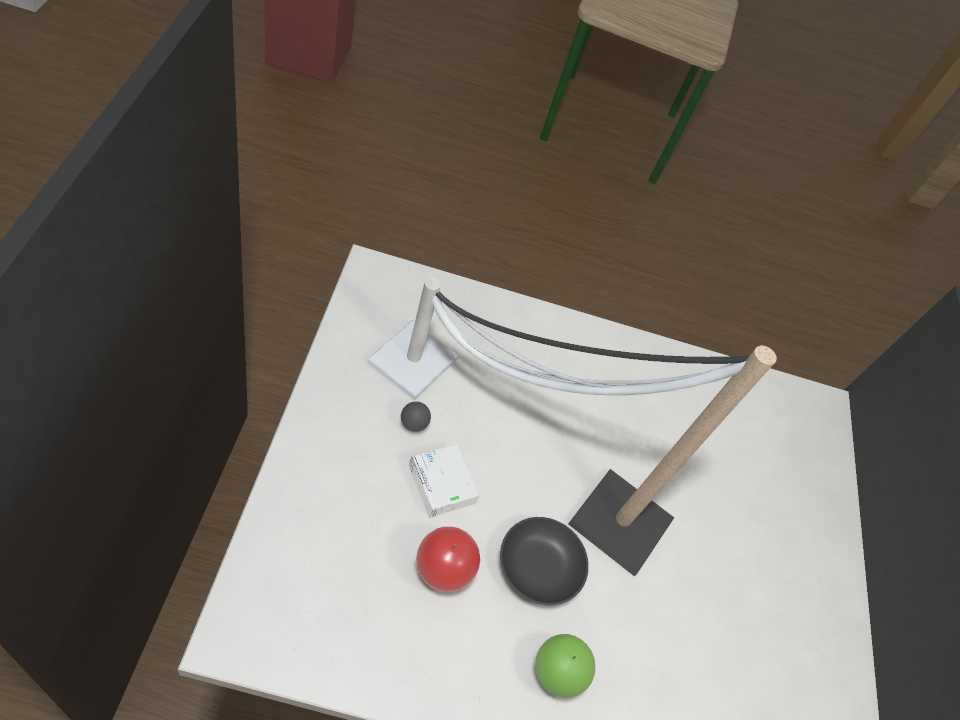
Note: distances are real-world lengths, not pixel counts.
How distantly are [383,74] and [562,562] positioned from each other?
2032mm

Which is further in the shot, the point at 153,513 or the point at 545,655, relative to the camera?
the point at 153,513

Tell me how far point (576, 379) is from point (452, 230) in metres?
1.397

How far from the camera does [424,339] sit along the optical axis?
116.4 cm

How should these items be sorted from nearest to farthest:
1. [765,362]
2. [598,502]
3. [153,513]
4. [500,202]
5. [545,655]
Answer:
[765,362]
[545,655]
[598,502]
[153,513]
[500,202]

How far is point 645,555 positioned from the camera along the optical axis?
1107 millimetres

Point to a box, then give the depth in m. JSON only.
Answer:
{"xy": [443, 480], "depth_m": 1.093}

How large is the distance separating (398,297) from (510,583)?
48.8 centimetres

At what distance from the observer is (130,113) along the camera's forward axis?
0.847m

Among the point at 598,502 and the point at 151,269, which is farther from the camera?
the point at 598,502

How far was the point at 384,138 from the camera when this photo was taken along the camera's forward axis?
8.183 feet

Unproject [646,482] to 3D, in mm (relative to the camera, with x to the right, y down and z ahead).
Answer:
(212, 156, 1038)

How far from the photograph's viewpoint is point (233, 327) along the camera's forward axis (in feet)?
4.970

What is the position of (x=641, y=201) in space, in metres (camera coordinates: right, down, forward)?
(0.512, -0.502, 2.581)

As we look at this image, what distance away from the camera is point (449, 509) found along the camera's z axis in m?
1.090

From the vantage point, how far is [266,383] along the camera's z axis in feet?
6.320

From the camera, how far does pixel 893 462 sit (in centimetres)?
119.3

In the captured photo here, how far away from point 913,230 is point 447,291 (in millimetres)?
2161
